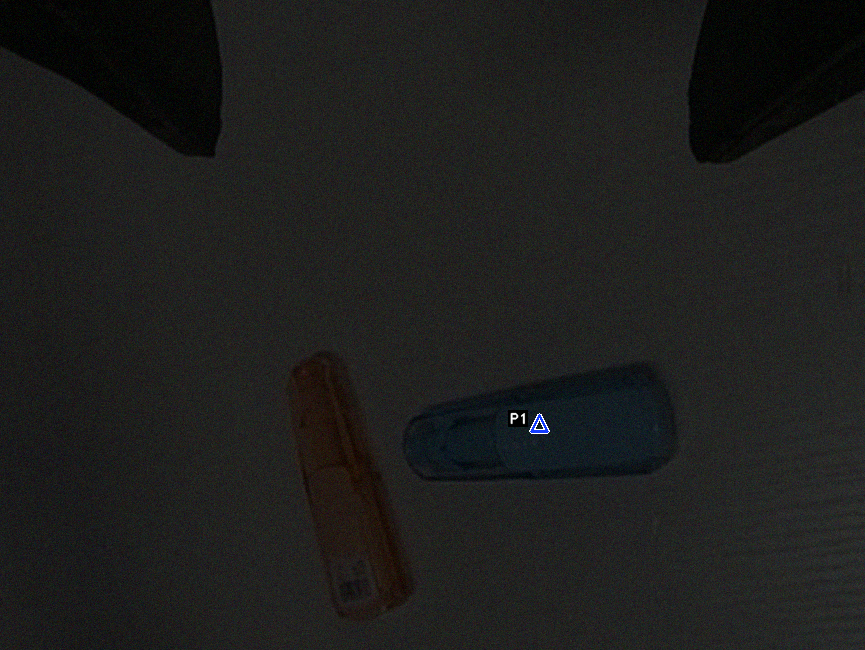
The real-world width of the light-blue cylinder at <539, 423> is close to 2.6 cm.
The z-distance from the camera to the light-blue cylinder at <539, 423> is 26.8 cm.
